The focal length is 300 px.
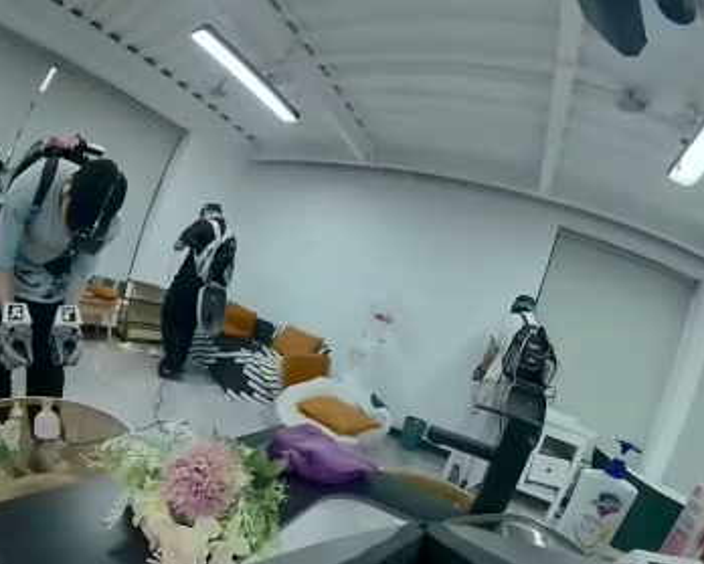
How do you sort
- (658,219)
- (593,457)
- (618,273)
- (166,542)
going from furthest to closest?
(618,273), (658,219), (593,457), (166,542)

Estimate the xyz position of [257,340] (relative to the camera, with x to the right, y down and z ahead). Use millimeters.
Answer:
(-1138, 662, 3645)

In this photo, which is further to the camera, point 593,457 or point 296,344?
point 296,344

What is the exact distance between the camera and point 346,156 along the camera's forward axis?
3742 mm

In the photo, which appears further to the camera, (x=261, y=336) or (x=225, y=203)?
(x=225, y=203)

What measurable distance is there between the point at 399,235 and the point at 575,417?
8.581 feet

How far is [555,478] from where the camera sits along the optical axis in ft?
5.470

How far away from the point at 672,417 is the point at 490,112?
126.16 inches

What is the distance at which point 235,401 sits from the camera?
8.423 ft

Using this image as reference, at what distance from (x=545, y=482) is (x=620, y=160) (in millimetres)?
2718

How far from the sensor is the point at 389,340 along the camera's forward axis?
9.702ft

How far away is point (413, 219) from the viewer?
331.6 centimetres

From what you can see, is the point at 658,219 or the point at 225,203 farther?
the point at 225,203

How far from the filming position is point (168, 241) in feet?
12.702

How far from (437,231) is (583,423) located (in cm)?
245.8

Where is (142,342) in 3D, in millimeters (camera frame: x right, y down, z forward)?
(-2491, 571, 3367)

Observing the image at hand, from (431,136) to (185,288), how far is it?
2.661 metres

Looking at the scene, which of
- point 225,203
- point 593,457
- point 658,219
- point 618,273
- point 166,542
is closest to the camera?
point 166,542

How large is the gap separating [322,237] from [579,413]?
3.391 metres

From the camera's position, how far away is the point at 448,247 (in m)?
3.077

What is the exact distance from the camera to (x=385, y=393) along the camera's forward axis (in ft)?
9.584

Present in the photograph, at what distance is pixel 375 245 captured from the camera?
342.4 centimetres

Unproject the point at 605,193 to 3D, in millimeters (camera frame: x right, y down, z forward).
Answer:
(2253, -989, 2304)
